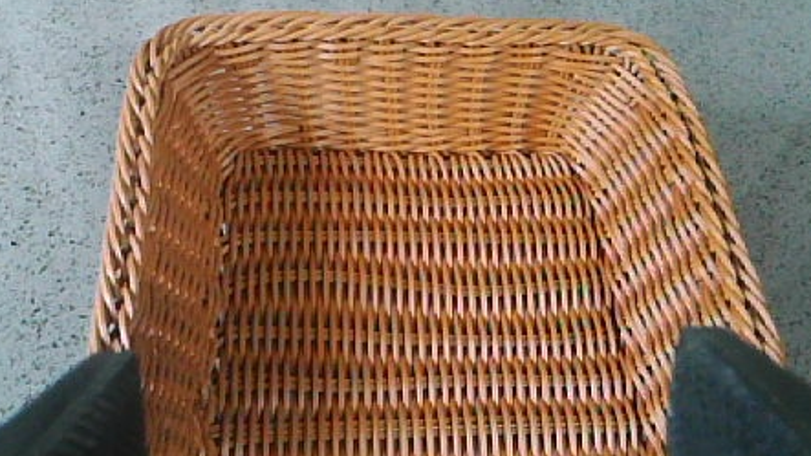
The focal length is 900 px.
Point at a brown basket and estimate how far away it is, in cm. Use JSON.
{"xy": [414, 249], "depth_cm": 39.9}
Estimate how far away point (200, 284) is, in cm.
36.2
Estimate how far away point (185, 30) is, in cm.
39.2
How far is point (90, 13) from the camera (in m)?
0.481
